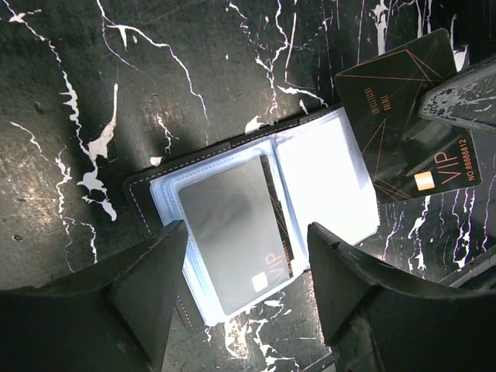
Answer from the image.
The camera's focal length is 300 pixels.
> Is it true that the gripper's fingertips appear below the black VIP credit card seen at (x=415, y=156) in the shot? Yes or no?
Yes
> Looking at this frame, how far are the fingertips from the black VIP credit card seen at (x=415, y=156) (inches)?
4.0
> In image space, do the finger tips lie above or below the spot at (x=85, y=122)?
Below
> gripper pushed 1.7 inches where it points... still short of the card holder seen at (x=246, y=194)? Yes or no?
No
